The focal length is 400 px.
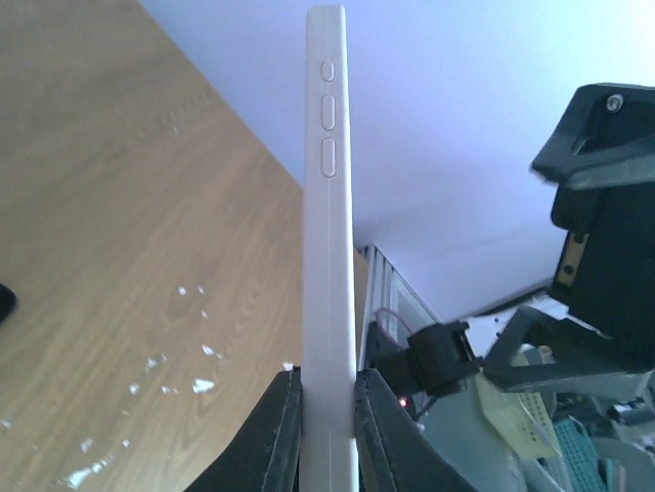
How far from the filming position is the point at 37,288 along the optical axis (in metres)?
0.28

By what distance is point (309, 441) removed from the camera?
62mm

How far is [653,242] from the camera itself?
185mm

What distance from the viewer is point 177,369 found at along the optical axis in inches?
13.47

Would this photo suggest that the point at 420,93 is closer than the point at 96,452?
No

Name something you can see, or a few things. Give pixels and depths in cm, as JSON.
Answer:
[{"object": "phone", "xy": [328, 256], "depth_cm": 9.3}]

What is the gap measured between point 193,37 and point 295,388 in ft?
2.25

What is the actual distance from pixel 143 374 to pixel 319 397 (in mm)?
285

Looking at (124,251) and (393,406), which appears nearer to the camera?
(393,406)

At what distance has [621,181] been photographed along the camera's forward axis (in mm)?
134

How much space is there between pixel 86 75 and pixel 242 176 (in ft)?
0.70

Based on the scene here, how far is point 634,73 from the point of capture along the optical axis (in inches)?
23.20

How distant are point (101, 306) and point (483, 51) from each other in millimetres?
605

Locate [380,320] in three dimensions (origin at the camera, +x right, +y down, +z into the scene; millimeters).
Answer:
(92, 119, 684)

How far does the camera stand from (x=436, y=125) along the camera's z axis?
666mm

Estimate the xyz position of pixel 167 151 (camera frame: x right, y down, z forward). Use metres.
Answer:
(-0.184, -0.115, 0.463)

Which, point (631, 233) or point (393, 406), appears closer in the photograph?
point (393, 406)

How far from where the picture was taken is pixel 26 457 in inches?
9.27
